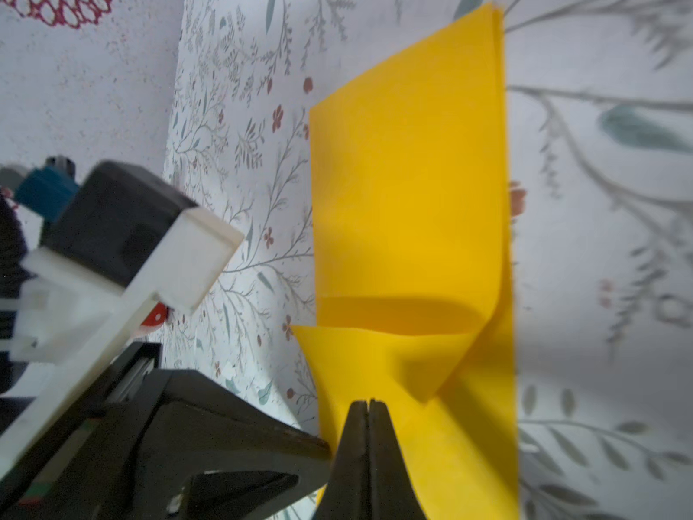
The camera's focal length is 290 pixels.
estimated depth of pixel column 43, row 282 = 104mm
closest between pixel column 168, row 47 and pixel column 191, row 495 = pixel column 191, row 495
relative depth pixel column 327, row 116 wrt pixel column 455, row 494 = 62mm
